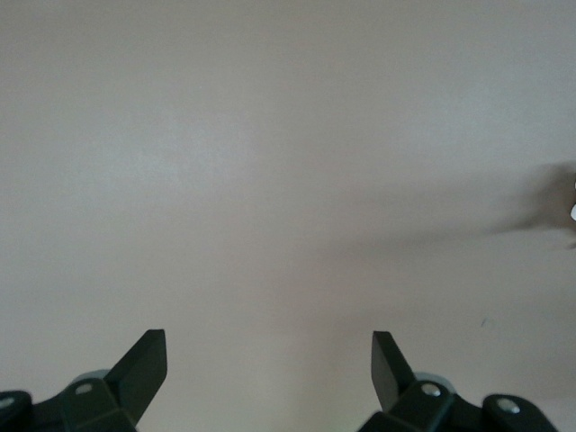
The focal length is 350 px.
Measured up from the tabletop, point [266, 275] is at 0.0 centimetres.
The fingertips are 47.7 centimetres off the tabletop.
